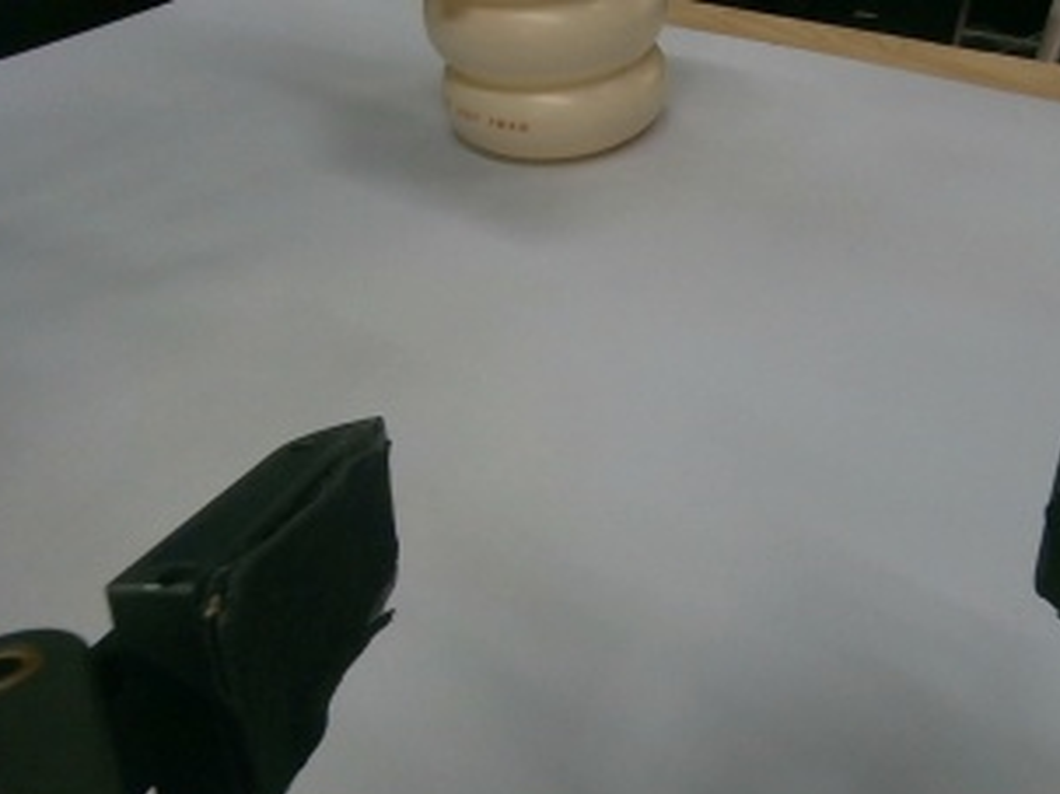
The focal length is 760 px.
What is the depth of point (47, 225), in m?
0.31
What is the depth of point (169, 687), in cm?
6.1
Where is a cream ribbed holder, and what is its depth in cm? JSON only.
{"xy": [554, 61], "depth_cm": 29.4}
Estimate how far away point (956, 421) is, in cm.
21.4
